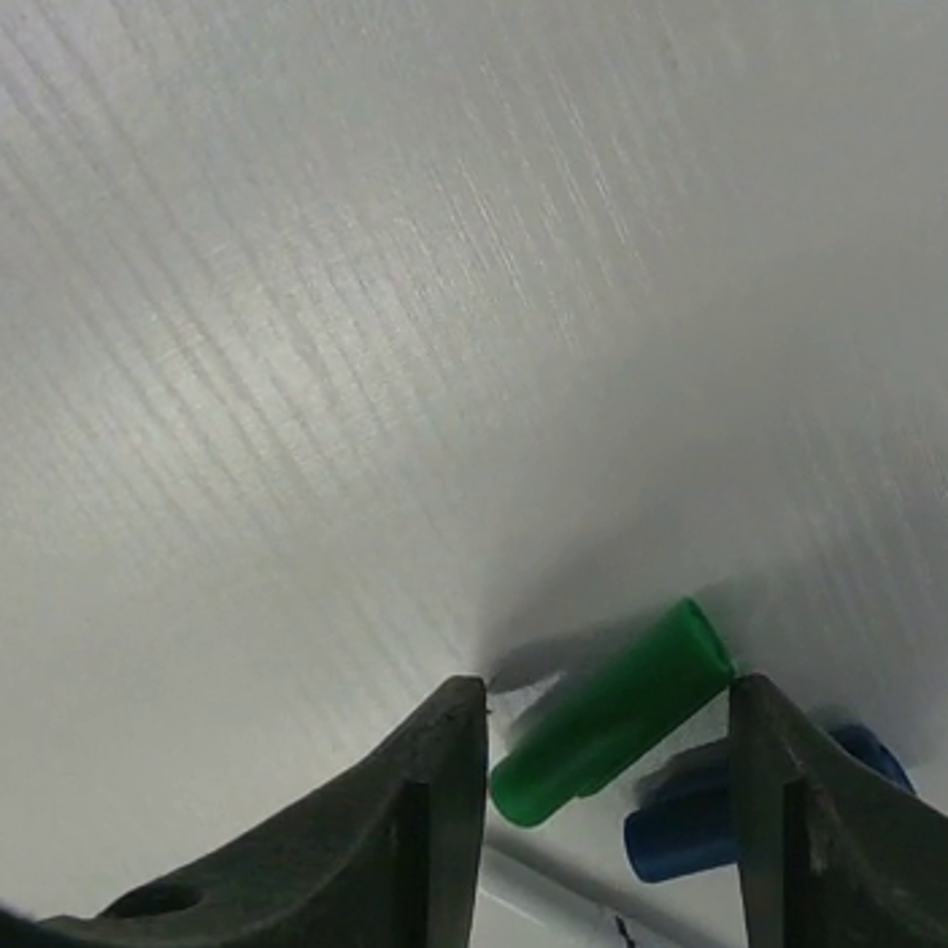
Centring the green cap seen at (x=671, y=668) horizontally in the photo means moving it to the left.
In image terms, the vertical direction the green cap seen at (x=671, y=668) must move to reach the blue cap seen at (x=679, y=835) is down.
